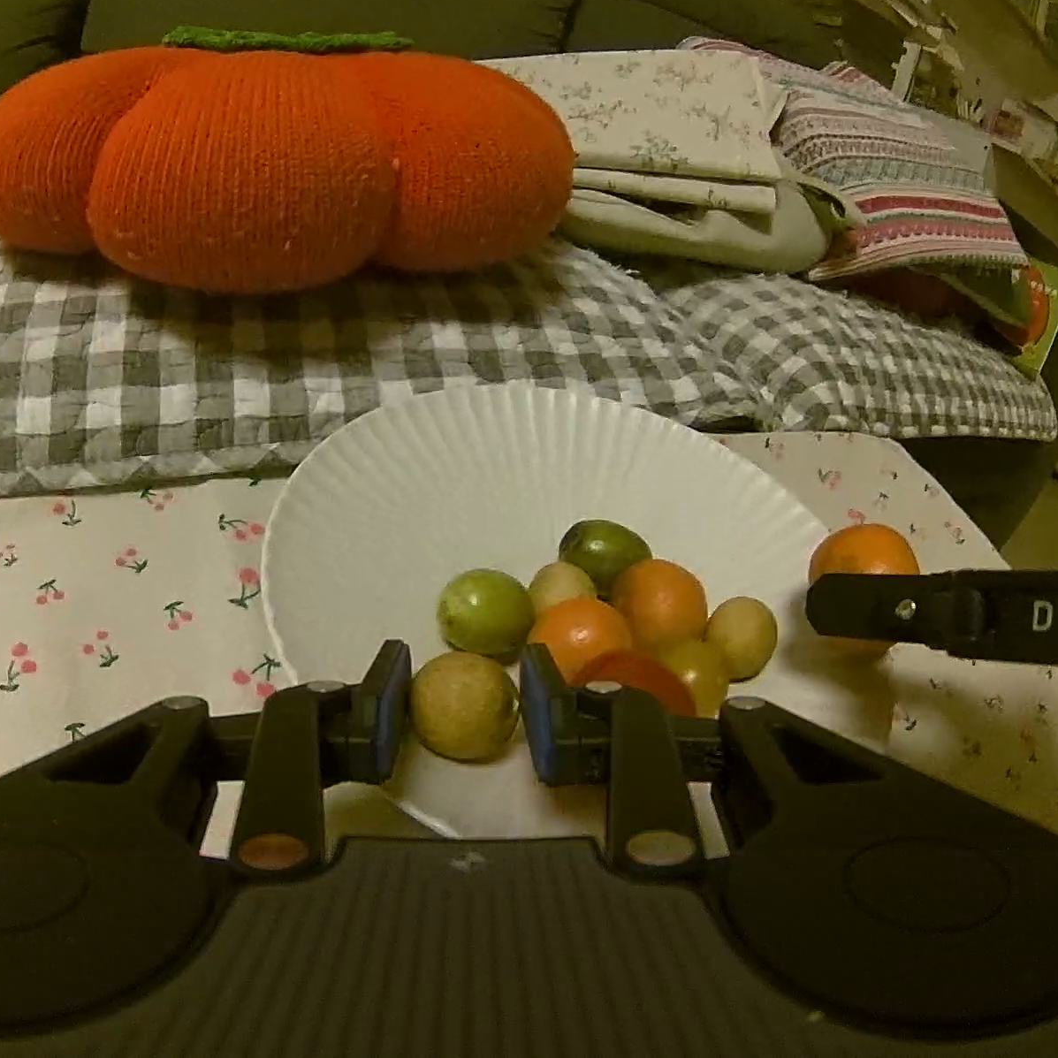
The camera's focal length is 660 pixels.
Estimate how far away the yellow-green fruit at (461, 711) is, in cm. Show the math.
Actual span ≈ 2.6 cm
Edges: (449, 758), (477, 655)
Span in pixels = sqrt((477 - 449)^2 + (758 - 655)^2) = 107 px
Depth = focal length * actual span / span in pixels = 660 * 2.6 / 107 = 16.0 cm
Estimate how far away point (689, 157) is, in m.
0.442
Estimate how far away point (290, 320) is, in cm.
27.9
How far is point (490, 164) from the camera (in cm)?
26.6
